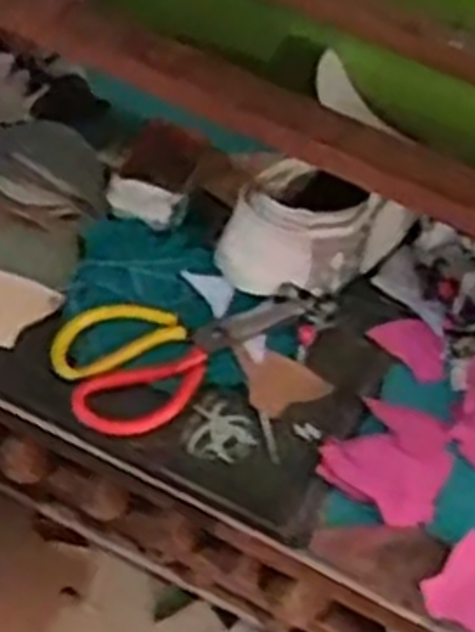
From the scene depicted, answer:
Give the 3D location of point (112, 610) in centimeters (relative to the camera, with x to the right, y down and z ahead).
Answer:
(-16.0, 37.7, 138.7)

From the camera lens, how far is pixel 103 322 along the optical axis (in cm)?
85.5

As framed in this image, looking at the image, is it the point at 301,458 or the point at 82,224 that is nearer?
the point at 301,458

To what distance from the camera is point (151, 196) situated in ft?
3.01

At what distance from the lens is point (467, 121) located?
104.6 centimetres

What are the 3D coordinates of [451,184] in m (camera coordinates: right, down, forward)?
(0.130, -0.080, 0.683)

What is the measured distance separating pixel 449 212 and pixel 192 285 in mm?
263

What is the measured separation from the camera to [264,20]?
1.06 m

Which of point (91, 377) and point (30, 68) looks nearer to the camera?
point (91, 377)

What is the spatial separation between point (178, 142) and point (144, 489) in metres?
0.35

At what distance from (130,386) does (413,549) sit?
0.24 metres

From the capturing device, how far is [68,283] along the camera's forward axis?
87.8cm

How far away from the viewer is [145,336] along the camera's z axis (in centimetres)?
85.9

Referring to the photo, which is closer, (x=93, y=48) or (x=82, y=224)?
(x=93, y=48)

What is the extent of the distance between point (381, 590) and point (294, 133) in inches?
13.29

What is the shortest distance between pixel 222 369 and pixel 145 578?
25.15 inches

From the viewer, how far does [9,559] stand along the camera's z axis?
1.39m

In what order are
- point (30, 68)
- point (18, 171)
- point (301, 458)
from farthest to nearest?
point (30, 68) → point (18, 171) → point (301, 458)

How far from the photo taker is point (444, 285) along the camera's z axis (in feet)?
3.15

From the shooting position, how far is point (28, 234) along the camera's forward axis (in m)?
0.89

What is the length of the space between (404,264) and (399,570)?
28.8 cm

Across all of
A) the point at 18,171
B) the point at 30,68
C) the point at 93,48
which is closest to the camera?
the point at 93,48

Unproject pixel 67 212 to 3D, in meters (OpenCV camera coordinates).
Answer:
(-0.141, -0.085, 0.902)
